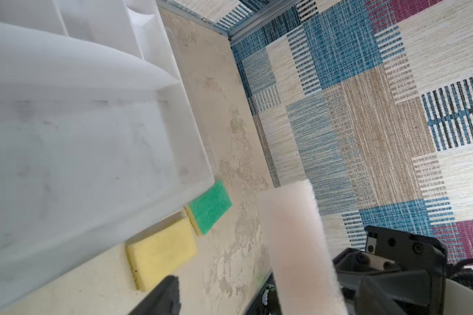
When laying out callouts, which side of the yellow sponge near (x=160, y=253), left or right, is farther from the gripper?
left

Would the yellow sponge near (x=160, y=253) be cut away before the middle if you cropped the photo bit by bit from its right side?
no

